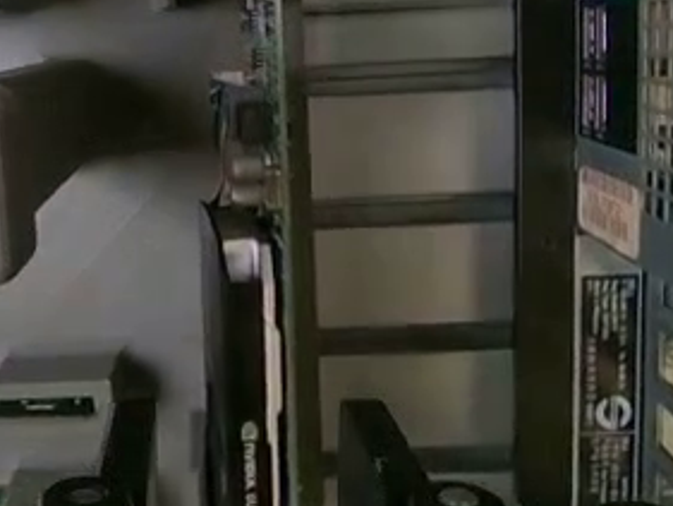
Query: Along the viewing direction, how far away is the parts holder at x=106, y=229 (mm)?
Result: 272
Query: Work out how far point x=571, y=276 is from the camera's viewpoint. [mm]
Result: 278
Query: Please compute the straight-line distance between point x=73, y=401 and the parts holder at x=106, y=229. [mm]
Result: 50
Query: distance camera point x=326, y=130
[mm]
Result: 280
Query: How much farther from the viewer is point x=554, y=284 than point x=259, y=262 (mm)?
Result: 76
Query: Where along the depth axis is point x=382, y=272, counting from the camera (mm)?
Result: 292
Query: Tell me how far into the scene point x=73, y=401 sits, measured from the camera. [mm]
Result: 265
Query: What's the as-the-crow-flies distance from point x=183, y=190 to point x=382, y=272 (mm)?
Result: 65
